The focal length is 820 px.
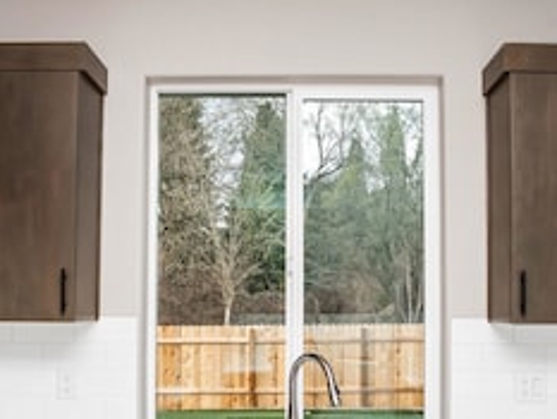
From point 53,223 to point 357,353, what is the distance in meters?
1.18

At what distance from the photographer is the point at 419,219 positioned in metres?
3.07

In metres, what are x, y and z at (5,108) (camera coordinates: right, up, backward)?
(-0.86, 0.31, -2.68)

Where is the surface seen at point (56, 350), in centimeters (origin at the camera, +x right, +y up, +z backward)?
(-79, -51, -290)

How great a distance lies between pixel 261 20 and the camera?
3.04 meters

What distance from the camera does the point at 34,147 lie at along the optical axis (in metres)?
2.66

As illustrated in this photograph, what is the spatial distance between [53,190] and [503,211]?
4.80 ft

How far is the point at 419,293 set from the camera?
9.97ft

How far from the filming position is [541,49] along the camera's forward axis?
8.65 ft

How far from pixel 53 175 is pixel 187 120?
2.16 feet

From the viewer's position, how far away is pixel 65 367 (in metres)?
2.89

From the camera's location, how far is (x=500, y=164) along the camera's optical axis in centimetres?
276

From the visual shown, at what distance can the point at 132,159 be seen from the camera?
117 inches

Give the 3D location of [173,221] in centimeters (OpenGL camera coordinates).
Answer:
(-39, -5, -311)

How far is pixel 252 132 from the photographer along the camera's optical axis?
3.14 metres

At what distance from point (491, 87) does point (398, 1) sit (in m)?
0.47

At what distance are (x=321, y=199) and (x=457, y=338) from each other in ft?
2.36

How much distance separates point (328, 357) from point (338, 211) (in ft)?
1.79
